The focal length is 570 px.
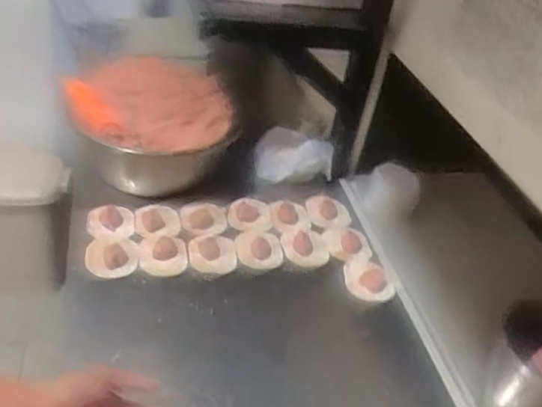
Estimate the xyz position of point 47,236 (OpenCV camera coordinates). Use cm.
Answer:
(-65.7, 9.8, 168.7)

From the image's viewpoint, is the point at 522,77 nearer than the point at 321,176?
Yes

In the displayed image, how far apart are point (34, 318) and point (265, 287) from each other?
1.065 meters

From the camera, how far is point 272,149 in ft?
3.458

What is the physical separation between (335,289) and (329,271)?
1.28 inches

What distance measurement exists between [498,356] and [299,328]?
262 millimetres

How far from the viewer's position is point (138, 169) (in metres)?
0.914

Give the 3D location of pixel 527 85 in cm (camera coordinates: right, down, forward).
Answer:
(28.9, -13.3, 64.6)

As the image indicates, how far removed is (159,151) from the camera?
88.9 centimetres

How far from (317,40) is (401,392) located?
539 millimetres

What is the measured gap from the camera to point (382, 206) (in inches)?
41.54

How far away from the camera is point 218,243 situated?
2.970 ft

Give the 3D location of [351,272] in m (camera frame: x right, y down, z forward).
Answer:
(0.124, 0.107, 0.884)

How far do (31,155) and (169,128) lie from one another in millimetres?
759

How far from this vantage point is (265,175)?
1.046 m

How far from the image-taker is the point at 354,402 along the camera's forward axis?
71.7 cm

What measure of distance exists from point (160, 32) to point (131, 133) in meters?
0.713

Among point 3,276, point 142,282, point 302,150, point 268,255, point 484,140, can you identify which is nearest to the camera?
point 484,140

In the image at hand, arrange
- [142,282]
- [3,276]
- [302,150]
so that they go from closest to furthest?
[142,282]
[302,150]
[3,276]

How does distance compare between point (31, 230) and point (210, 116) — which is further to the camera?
point (31, 230)

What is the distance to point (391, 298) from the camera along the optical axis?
0.871 m

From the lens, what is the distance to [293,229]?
950 mm

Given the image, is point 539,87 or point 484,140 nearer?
point 539,87
